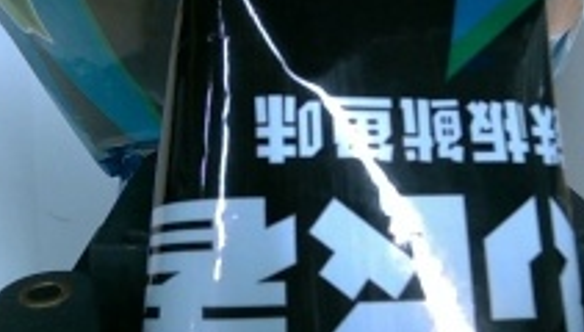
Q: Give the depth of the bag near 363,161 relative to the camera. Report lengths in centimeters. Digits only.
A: 6.4
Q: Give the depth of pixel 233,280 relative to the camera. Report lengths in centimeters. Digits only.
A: 6.2
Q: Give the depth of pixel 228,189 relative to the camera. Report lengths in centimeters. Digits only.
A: 6.3
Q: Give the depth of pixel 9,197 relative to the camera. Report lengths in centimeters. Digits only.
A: 19.6
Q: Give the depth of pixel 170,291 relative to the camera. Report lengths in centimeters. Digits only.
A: 6.4
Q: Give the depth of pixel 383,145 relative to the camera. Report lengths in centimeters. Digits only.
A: 6.5
